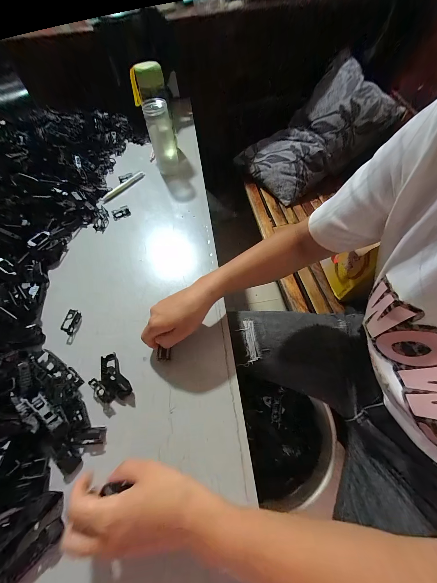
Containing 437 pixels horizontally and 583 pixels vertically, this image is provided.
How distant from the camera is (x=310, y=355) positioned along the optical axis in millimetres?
442

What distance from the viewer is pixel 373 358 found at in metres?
0.284

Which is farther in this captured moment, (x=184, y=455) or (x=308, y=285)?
(x=308, y=285)

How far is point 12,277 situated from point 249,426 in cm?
56.6

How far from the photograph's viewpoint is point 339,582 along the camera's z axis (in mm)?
170

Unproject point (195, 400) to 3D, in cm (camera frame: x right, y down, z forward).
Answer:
(-3.1, 15.2, 31.1)

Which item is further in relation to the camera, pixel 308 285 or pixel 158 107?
pixel 308 285

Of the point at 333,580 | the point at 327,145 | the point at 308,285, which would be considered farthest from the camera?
the point at 327,145

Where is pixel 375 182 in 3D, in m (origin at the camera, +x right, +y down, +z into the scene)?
(0.167, -0.115, 0.239)

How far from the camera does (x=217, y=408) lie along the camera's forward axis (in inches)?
12.02

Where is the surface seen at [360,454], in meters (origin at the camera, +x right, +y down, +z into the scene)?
(0.247, 0.284, 0.392)

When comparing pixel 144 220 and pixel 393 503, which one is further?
pixel 144 220

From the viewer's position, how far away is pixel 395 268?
0.243 meters

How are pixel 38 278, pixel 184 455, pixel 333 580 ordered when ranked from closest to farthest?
pixel 333 580 < pixel 184 455 < pixel 38 278

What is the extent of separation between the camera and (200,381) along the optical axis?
1.068 feet

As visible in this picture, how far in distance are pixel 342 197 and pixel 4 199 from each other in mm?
639

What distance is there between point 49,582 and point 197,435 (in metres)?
0.191

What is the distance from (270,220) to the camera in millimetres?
895

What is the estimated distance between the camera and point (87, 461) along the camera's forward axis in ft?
0.912

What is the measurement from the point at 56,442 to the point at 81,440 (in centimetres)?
2.8

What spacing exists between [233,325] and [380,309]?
27.6 centimetres

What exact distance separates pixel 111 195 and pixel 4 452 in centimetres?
52.8

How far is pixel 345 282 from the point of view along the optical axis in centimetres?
61.9
